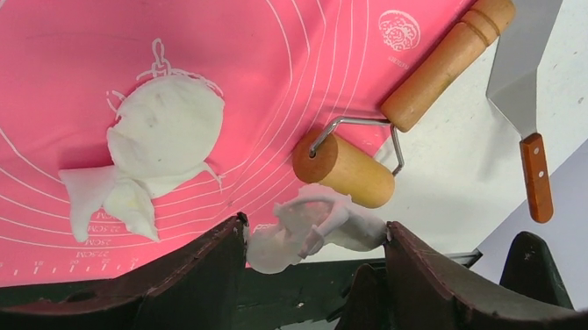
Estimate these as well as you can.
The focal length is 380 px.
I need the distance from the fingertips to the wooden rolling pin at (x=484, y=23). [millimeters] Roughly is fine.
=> about 203mm
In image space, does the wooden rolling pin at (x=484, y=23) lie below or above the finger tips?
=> above
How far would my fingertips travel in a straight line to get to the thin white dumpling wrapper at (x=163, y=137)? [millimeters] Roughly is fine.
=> about 114mm
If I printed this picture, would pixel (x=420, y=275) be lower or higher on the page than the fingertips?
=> lower
